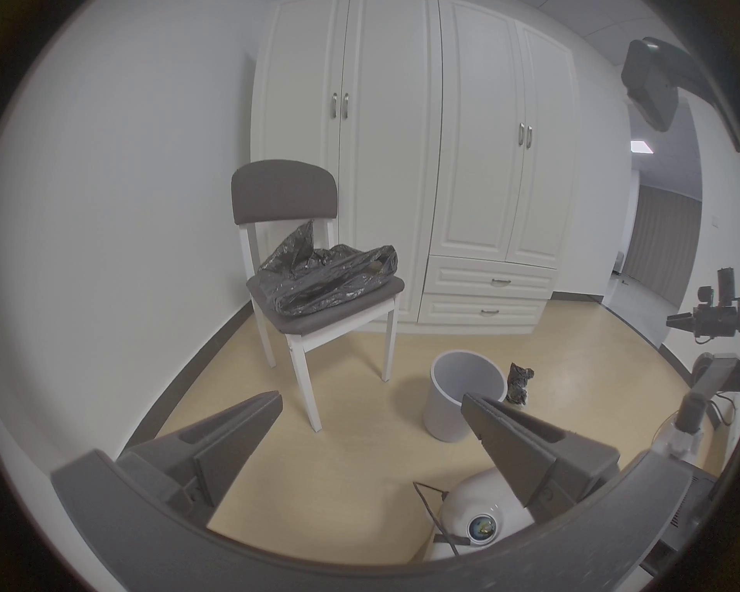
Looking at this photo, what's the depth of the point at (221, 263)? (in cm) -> Approx. 86.6 centimetres
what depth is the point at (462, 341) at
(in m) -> Approx. 1.022 metres
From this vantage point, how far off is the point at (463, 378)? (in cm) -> Approx. 62.7 centimetres
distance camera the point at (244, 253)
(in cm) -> Approx. 57.5 centimetres
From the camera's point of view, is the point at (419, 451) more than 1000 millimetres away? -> No
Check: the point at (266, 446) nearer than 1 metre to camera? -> Yes
